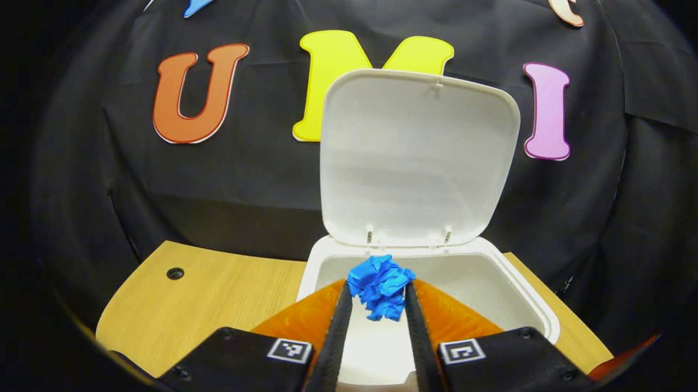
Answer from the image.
Depth estimate for point 388,303, please. Answer in millimetres. Reply in plain English.
The depth is 138 mm.
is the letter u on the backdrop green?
no, it's orange
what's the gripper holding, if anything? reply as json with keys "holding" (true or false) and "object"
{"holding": true, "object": "crumpled blue paper or wrapper"}
Not the pixel distance, the real one: how far is the blue crumpled paper located at 379,287 from the white bin located at 507,277 (millimetres)? Reply in plain English.
The distance is about 139 mm.
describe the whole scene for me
a gripper with black and orange fingers is holding a crumpled blue thing above an open white bin with its lid up. the bin is on a light wooden surface. behind it hangs a black cloth backdrop with big colorful letters on it.
